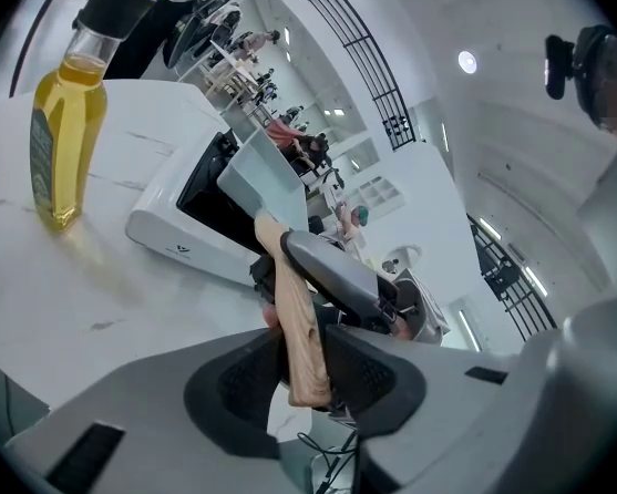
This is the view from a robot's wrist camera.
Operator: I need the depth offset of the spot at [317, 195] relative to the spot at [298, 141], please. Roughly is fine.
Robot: about 1.0 m
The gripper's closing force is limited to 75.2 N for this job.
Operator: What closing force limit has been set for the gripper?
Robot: The gripper's closing force is limited to 75.2 N.
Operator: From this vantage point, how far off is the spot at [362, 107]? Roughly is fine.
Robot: about 3.3 m
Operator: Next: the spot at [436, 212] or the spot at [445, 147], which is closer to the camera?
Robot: the spot at [436, 212]
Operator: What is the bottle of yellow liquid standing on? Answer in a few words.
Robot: A white marbled tabletop
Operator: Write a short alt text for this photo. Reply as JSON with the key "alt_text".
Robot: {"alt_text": "Wrist-camera view of a gripper holding a wooden handle by a white marbled table, with a bottle of yellow liquid and a white appliance on it"}
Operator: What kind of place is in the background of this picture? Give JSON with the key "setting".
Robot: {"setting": "a large indoor workspace with white walls, ceiling lights and people at tables"}
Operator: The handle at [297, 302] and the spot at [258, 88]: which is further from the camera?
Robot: the spot at [258, 88]
